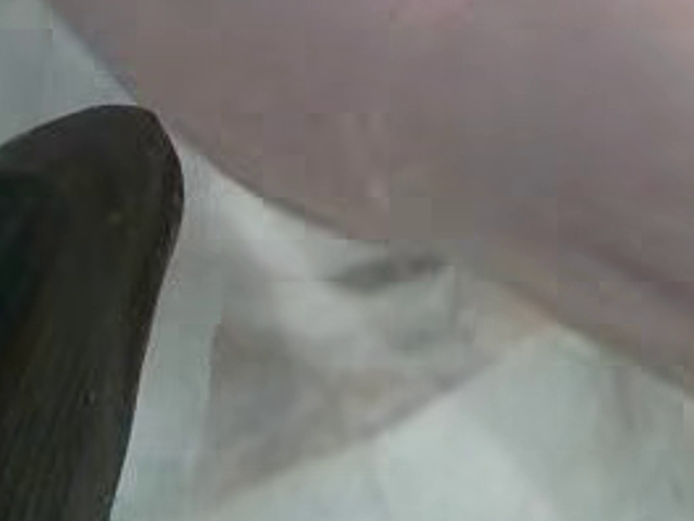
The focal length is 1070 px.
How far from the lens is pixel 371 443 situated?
670 mm

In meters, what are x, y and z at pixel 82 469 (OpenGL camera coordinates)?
(-0.019, -0.015, -0.079)

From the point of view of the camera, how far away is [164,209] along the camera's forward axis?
97 millimetres

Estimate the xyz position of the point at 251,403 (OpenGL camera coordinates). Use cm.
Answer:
(-5.8, -8.5, -66.6)

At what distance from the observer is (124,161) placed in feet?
0.292

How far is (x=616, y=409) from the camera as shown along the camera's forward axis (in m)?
0.696

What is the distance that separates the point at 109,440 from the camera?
0.086 m

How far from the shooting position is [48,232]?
72mm

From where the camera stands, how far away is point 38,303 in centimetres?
6.8

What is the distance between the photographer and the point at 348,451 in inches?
26.29

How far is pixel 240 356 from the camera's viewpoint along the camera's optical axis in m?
0.673

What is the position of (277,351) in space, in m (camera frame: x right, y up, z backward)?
(-0.043, -0.054, -0.676)
